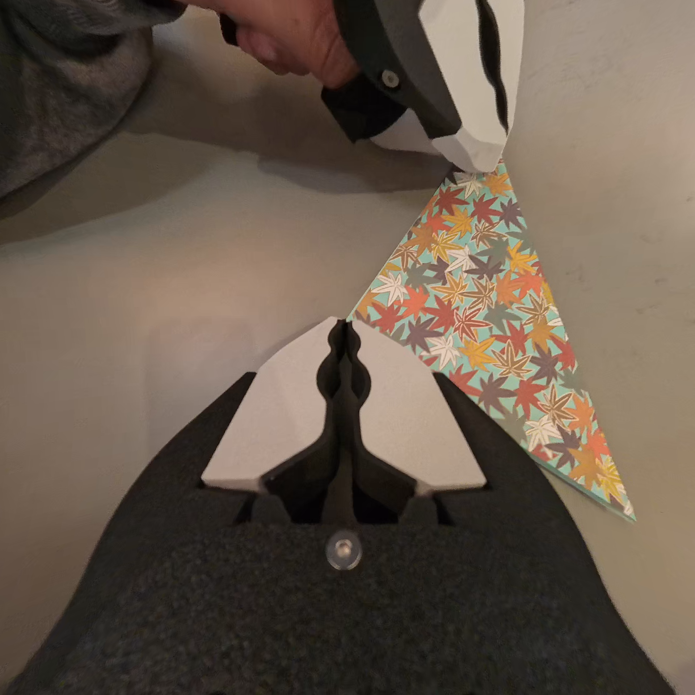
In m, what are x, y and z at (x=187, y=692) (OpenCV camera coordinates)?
(-0.020, 0.043, 0.036)

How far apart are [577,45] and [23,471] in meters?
0.377

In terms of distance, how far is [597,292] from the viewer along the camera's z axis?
15.2 cm

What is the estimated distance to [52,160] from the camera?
0.148m

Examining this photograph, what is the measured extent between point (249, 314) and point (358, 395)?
2.98 inches

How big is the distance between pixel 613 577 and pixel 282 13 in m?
0.256

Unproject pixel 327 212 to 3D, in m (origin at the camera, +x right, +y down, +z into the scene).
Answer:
(-0.011, -0.073, 0.157)

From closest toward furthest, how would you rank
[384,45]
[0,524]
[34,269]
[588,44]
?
[384,45]
[0,524]
[34,269]
[588,44]

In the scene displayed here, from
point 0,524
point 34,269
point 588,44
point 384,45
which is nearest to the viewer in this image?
point 384,45

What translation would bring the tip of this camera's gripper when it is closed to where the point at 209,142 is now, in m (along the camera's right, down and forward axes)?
(-0.076, -0.104, 0.020)

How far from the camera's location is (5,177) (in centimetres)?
13.9

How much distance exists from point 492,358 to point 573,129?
0.146 m

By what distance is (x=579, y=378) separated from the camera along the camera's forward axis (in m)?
0.140

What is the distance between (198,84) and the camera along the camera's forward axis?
0.169 metres

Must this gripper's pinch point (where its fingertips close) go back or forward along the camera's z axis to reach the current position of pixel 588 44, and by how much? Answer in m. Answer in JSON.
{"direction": "forward", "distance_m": 0.035}

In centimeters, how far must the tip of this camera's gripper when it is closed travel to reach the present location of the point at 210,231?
8.9

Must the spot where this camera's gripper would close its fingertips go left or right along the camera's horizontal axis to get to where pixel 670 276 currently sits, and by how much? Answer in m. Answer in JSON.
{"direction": "right", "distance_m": 0.171}

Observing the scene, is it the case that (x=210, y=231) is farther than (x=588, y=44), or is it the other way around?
(x=588, y=44)

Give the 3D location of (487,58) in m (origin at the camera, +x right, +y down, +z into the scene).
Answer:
(0.057, -0.118, 0.119)

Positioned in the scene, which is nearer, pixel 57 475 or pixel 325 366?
pixel 325 366

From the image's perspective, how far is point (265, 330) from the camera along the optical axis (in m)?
0.146

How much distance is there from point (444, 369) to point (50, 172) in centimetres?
23.4

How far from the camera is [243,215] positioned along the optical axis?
156mm

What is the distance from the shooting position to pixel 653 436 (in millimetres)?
140

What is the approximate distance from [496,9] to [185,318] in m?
0.178

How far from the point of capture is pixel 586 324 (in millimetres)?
149
